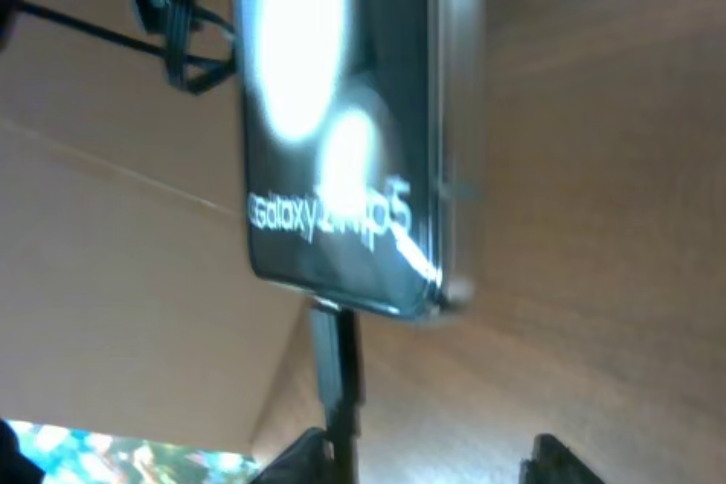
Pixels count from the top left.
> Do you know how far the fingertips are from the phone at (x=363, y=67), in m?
0.069 meters
